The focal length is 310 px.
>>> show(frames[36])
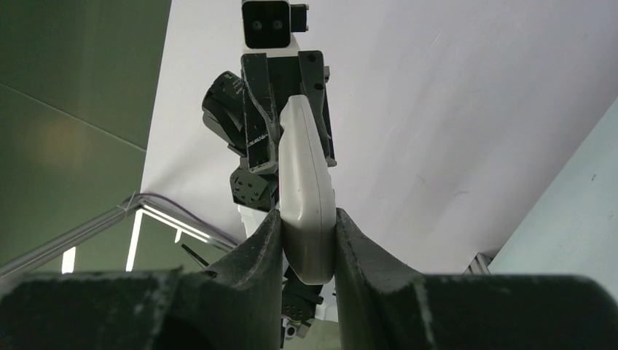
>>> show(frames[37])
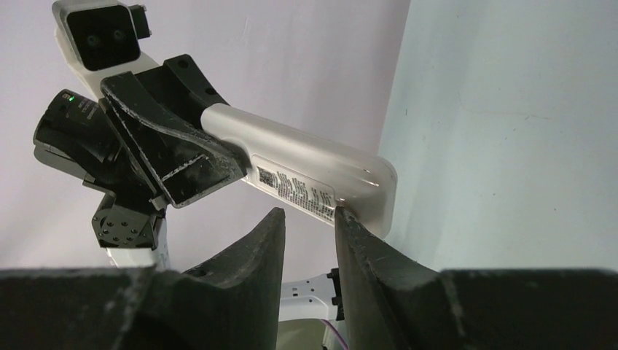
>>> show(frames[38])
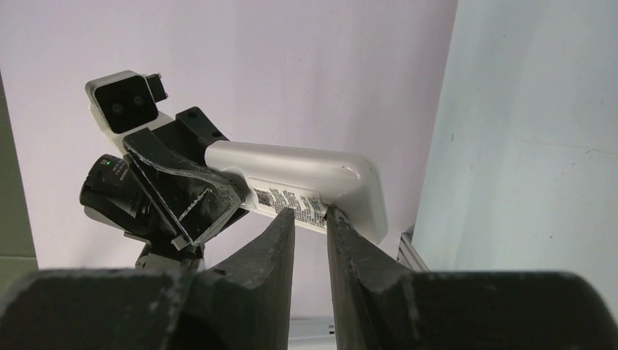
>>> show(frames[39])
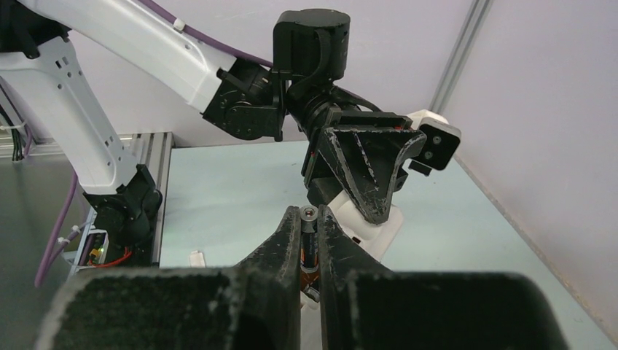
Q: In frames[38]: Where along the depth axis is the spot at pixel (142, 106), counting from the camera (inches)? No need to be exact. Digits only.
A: 11
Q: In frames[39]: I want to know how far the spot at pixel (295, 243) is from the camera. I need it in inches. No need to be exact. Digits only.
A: 4
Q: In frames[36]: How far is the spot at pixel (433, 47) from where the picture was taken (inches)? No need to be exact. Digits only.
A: 26
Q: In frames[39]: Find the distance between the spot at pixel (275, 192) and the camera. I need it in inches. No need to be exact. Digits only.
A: 26
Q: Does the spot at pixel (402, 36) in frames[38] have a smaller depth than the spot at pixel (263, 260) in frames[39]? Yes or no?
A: no
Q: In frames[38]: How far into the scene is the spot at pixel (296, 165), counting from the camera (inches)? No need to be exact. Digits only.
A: 6
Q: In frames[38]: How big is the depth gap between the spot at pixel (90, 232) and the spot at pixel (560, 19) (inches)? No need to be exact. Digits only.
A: 16
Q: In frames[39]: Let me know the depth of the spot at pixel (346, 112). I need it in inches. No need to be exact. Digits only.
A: 10
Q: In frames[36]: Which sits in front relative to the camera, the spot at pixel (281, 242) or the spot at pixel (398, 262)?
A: spot at pixel (398, 262)
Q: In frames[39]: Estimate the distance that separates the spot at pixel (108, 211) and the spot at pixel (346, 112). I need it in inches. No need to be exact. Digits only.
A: 15
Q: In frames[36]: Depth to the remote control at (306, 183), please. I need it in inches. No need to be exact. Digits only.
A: 5
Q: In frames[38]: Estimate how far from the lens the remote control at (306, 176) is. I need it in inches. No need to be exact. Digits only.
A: 6
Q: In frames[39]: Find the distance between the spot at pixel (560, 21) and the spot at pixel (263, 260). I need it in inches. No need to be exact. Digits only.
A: 30
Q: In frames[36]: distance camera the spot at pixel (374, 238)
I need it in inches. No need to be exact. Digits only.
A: 33
